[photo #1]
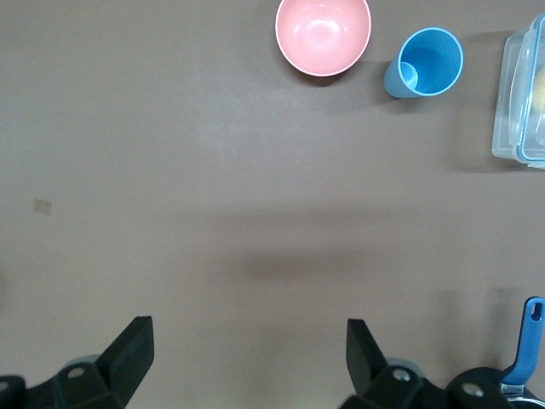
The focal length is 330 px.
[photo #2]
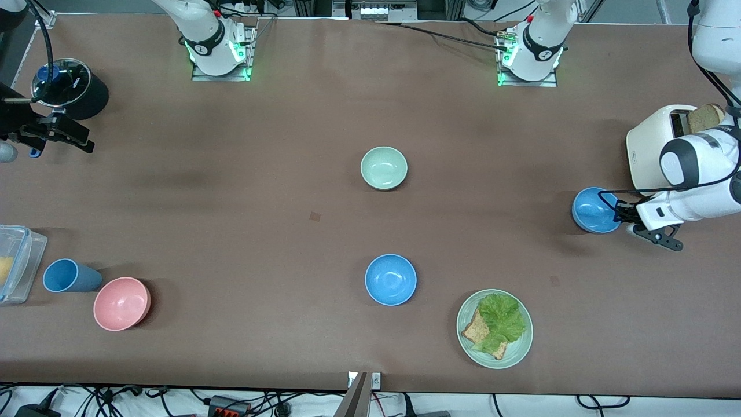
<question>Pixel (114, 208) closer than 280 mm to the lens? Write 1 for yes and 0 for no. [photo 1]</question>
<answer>0</answer>
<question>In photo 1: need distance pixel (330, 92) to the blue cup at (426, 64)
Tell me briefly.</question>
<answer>I'd say 143 mm.</answer>
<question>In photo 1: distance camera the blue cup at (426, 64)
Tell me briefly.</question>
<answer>Close to 483 mm.</answer>
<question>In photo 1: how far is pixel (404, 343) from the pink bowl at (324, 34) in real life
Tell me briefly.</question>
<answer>They're about 544 mm apart.</answer>
